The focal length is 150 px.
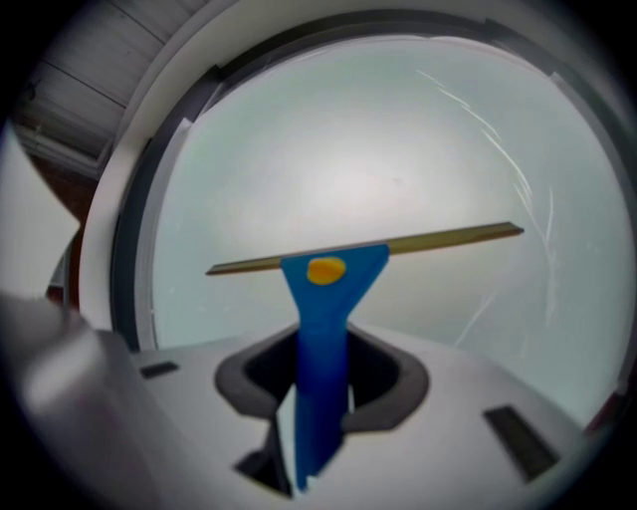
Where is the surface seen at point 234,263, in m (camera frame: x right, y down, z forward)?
(-0.114, 0.014, 0.179)

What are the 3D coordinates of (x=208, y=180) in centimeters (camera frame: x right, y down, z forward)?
(-22.4, -14.2, 23.8)

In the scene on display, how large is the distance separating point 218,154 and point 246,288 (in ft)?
0.95

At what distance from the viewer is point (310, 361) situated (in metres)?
0.08

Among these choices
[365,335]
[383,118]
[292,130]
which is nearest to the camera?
[365,335]

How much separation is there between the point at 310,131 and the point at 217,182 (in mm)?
183

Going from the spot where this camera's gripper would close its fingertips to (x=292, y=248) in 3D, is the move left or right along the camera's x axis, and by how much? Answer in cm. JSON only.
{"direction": "left", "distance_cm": 2.5}

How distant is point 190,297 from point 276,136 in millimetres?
303

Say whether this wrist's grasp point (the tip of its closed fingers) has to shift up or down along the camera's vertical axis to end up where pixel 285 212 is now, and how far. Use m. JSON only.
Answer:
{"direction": "up", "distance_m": 0.100}

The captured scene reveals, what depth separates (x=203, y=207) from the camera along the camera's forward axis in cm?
22.6

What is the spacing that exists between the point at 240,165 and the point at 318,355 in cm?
27.5

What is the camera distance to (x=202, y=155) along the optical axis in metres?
0.28

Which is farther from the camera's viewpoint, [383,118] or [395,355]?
[383,118]

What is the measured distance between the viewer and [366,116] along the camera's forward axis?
156 millimetres

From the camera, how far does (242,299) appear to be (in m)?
0.17

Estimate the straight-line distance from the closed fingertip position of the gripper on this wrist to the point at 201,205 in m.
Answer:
0.29

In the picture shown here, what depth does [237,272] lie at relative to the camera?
175 millimetres

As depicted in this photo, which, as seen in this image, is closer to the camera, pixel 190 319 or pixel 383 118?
pixel 383 118

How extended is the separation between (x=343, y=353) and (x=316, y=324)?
0.082 feet

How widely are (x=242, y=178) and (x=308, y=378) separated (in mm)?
253

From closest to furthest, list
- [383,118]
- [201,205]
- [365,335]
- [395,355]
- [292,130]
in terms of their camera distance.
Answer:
[395,355] < [365,335] < [383,118] < [292,130] < [201,205]

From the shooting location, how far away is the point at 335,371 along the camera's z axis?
74 mm

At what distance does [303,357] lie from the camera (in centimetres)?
8.1

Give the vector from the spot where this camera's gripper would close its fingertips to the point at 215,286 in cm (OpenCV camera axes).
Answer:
(-14.6, -0.4, 8.0)

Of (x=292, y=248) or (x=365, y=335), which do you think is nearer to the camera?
(x=365, y=335)

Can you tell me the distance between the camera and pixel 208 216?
0.21 metres

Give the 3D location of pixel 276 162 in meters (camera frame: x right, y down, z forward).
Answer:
(-0.063, -0.124, 0.183)
